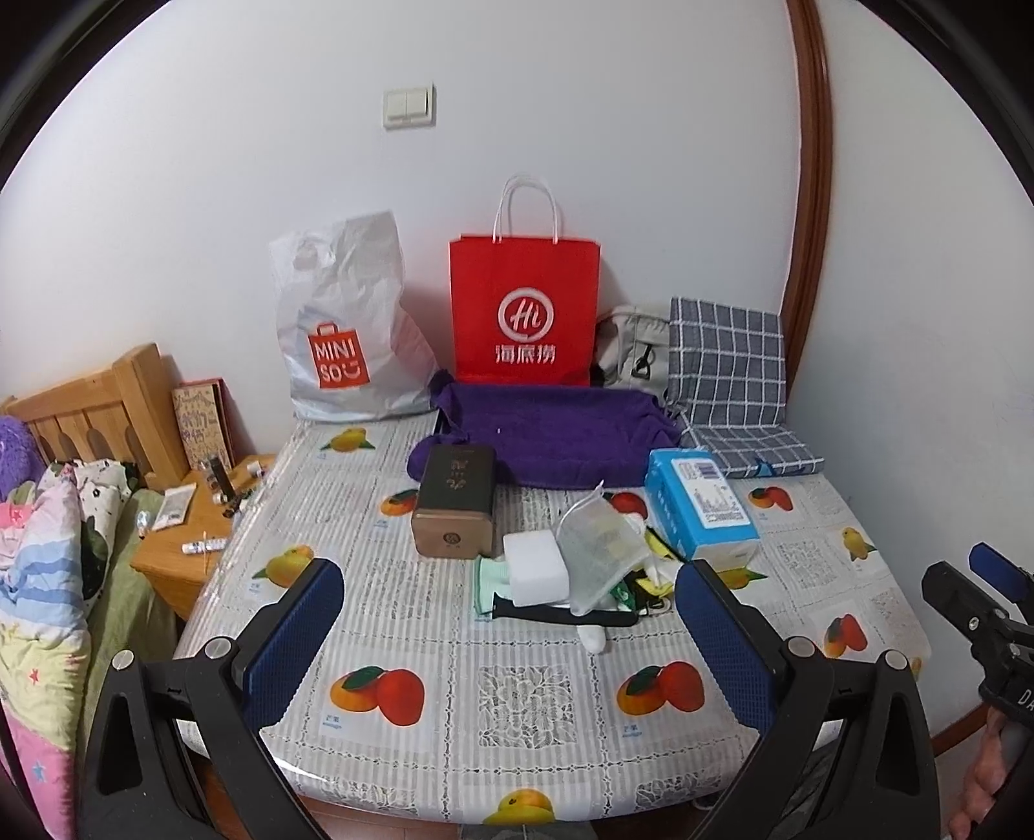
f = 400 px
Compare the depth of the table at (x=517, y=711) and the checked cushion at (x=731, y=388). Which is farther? Looks like the checked cushion.
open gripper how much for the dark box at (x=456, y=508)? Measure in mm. About 78mm, judging by the image.
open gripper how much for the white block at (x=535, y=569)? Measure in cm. Something like 5.1cm.
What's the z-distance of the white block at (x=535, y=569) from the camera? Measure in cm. The depth is 33.8cm.
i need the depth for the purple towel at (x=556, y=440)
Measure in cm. Looks like 58.6cm.
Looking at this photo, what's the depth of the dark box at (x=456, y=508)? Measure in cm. I'd say 38.3cm.
